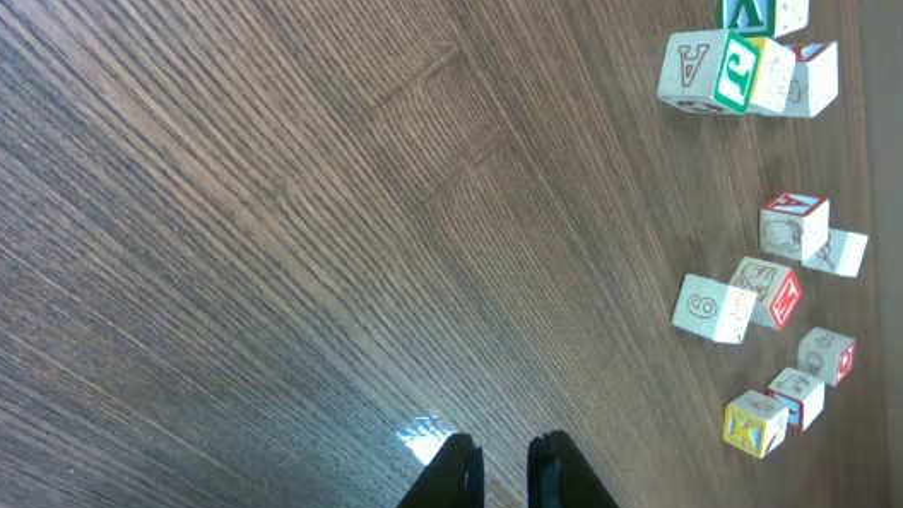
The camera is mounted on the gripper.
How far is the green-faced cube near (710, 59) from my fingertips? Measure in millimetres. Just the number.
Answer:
207
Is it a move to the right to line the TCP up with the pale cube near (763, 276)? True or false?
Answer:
True
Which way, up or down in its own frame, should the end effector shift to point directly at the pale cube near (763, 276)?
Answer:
down
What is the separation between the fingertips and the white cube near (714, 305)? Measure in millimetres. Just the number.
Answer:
225
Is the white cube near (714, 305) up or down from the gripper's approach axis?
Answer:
down
